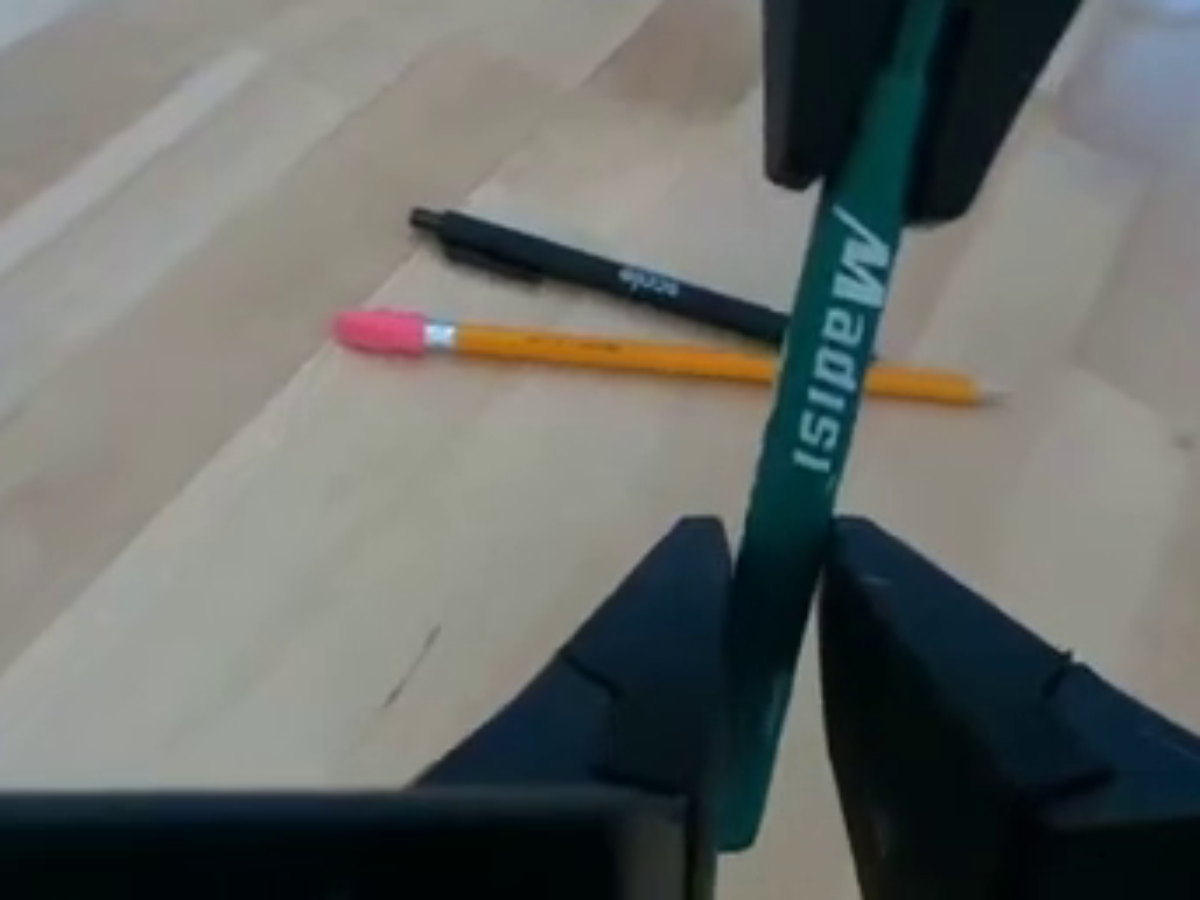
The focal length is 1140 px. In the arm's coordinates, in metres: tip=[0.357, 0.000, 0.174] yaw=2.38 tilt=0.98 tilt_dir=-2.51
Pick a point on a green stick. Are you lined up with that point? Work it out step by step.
Green stick: at (816, 383)
Where the gripper would land, going straight down: (775, 589)
Offset right in the image ~ -0.004 m
Offset up in the image ~ 0.009 m
Image right, in the arm's axes = (cos(yaw), sin(yaw)) = (cos(2.38), sin(2.38)) = (-0.724, 0.690)
Image up, in the arm's axes = (-sin(yaw), cos(yaw)) = (-0.690, -0.724)
Move = offset right * image right + offset up * image up = -0.004 * (-0.724, 0.690) + 0.009 * (-0.690, -0.724) = (-0.003, -0.009) m
New position = tip + move = (0.357, 0.000) + (-0.003, -0.009) = (0.354, -0.009) m
Distance to move = sqrt((-0.003)**2 + (-0.009)**2) = 0.009 m
Lined up (within 0.02 m)? 0.009 < 0.02, so yes
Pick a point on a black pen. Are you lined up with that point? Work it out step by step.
Black pen: at (589, 271)
Where the gripper would land, going straight down: (775, 589)
Offset right in the image ~ 0.006 m (measured parallel to the ground, though from here the point appears left of the landing spot)
Offset up in the image ~ 0.177 m
Image right, in the arm's axes = (cos(yaw), sin(yaw)) = (cos(2.38), sin(2.38)) = (-0.724, 0.690)
Image up, in the arm's axes = (-sin(yaw), cos(yaw)) = (-0.690, -0.724)
Move = offset right * image right + offset up * image up = 0.006 * (-0.724, 0.690) + 0.177 * (-0.690, -0.724) = (-0.126, -0.124) m
New position = tip + move = (0.357, 0.000) + (-0.126, -0.124) = (0.231, -0.124) m
Distance to move = sqrt((-0.126)**2 + (-0.124)**2) = 0.177 m
Lined up (within 0.02 m)? 0.177 >= 0.02, so no
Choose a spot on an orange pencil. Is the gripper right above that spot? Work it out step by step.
Orange pencil: at (662, 355)
Where the gripper would land, going straight down: (775, 589)
Offset right in the image ~ 0.030 m (measured parallel to the ground, though from here the point appears left of the landing spot)
Offset up in the image ~ 0.151 m
Image right, in the arm's axes = (cos(yaw), sin(yaw)) = (cos(2.38), sin(2.38)) = (-0.724, 0.690)
Image up, in the arm's axes = (-sin(yaw), cos(yaw)) = (-0.690, -0.724)
Move = offset right * image right + offset up * image up = 0.030 * (-0.724, 0.690) + 0.151 * (-0.690, -0.724) = (-0.126, -0.089) m
New position = tip + move = (0.357, 0.000) + (-0.126, -0.089) = (0.231, -0.089) m
Distance to move = sqrt((-0.126)**2 + (-0.089)**2) = 0.154 m
Lined up (within 0.02 m)? 0.154 >= 0.02, so no
